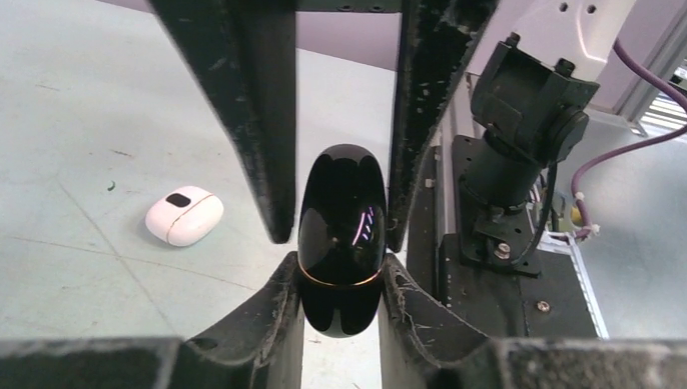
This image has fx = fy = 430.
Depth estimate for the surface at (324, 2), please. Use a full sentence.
Relative to the camera, the surface at (324, 2) sits at a depth of 0.133 m.
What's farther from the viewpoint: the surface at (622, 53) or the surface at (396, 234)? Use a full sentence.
Out of the surface at (622, 53) and the surface at (396, 234), the one further from the camera is the surface at (622, 53).
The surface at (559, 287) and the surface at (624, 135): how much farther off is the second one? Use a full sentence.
Subtracting the depth of the surface at (559, 287) from that of the surface at (624, 135) gives 0.258 m.
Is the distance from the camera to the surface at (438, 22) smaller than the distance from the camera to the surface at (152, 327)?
yes
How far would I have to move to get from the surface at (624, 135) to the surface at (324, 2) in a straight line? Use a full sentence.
The straight-line distance between the surface at (624, 135) and the surface at (324, 2) is 0.627 m.
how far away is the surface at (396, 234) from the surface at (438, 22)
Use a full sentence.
In the real scene, the surface at (438, 22) and the surface at (396, 234) are separated by 0.065 m, point to point.
